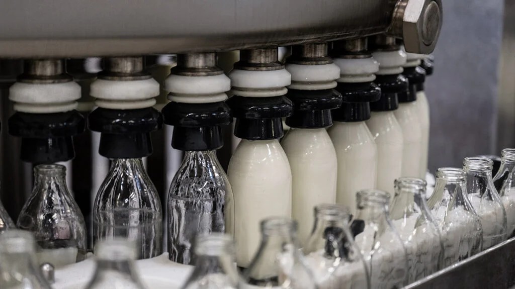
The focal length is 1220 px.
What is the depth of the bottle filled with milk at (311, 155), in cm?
152.7
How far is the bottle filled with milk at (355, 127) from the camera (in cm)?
161.3
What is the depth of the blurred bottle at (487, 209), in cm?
158.3
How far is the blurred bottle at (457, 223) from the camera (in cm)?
150.6
